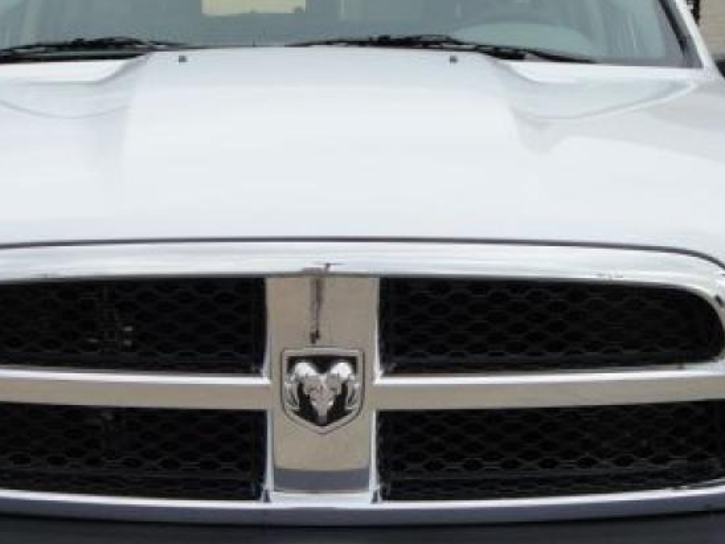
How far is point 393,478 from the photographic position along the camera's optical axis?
197 centimetres

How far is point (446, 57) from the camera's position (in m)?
2.97

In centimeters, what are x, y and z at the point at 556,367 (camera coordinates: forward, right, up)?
(199, 28, -14)

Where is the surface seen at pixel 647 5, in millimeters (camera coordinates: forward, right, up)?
(3307, 677, 632)

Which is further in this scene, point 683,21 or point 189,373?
point 683,21

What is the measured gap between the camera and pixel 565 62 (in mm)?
3082

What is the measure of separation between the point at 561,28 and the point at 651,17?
0.21 meters

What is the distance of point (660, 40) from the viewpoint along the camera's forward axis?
10.5 ft

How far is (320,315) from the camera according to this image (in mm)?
1896

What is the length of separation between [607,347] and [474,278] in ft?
0.82

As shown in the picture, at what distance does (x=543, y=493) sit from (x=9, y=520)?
2.56 feet

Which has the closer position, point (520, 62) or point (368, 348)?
point (368, 348)

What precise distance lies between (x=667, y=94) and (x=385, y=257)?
1086 millimetres

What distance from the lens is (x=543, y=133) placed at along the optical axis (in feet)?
7.65

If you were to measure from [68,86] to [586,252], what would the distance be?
1.26 metres

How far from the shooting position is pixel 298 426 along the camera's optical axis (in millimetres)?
1914

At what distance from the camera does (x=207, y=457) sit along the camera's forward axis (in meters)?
1.98

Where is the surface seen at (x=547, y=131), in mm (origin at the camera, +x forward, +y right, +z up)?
(2345, 314, 238)

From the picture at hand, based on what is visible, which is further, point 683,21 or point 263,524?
point 683,21

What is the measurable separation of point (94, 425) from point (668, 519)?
0.86 m

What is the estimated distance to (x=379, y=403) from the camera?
1925 mm
